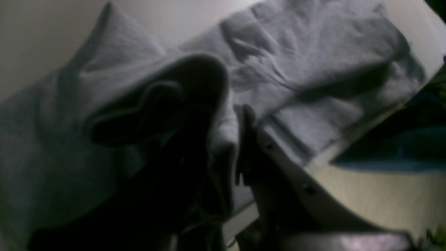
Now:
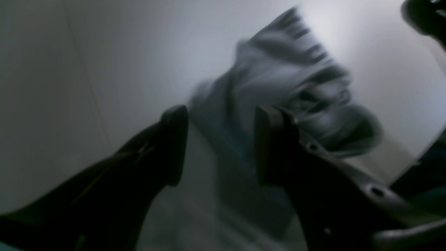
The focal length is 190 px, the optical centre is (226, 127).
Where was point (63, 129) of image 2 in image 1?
out of view
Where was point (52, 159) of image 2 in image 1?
out of view
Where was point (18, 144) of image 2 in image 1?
out of view
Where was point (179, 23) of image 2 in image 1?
out of view
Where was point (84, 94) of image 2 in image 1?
out of view
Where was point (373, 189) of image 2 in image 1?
on the gripper
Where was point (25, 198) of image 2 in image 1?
out of view
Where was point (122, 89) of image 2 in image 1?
out of view
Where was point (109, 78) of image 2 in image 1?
out of view
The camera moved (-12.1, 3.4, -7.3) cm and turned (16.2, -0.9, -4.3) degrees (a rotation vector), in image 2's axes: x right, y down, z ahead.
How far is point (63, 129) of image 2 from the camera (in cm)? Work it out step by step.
In image 1: out of view, so can't triangulate
Estimated depth ≈ 18.5 cm
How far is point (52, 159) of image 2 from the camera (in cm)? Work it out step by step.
In image 1: out of view, so can't triangulate
Estimated depth ≈ 17.6 cm
